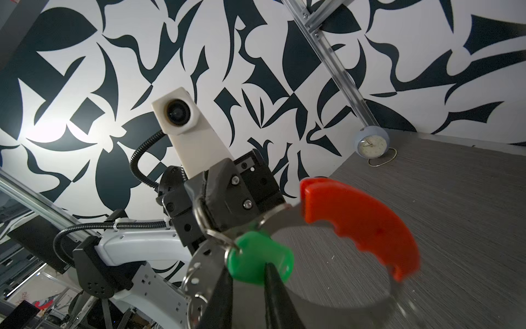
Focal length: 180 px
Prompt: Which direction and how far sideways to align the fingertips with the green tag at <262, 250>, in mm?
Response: right by 6

